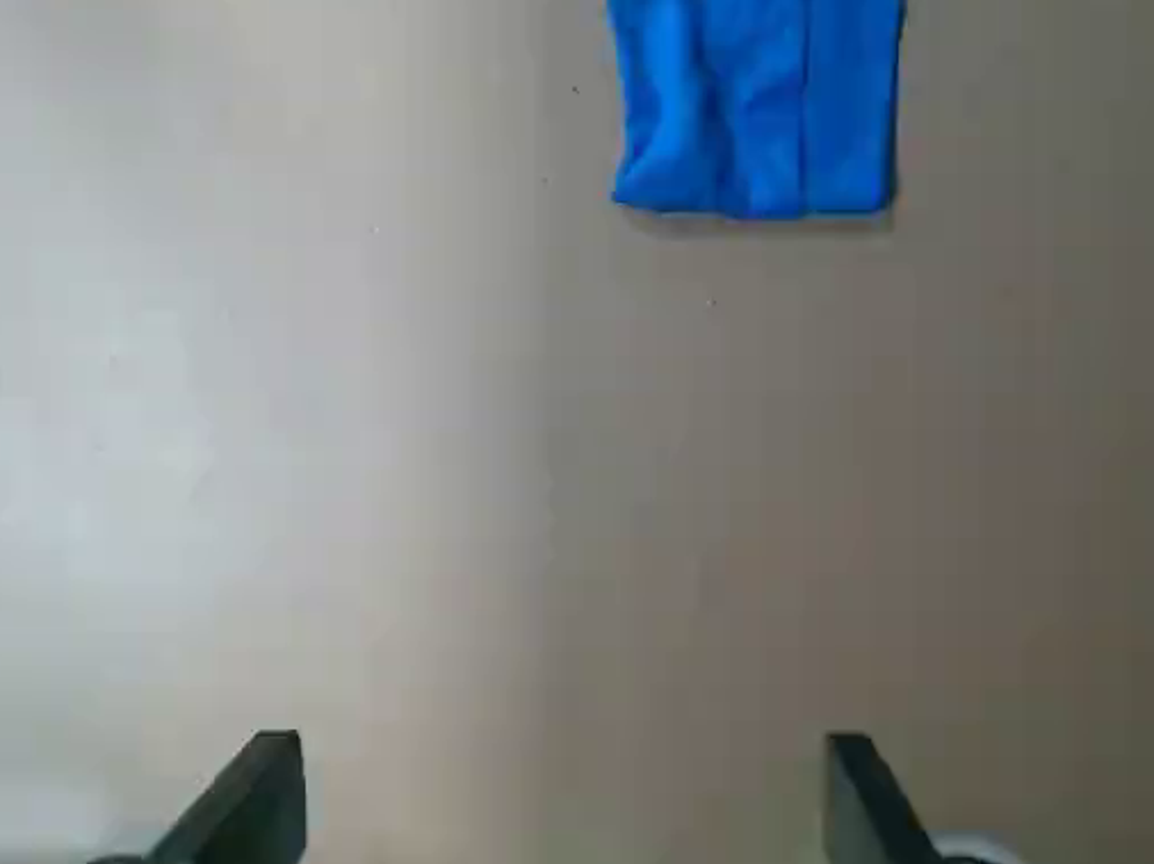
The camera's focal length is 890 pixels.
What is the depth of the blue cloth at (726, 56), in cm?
53.5
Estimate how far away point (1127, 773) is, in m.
0.646
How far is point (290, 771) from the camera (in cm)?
13.6
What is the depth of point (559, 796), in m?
0.661
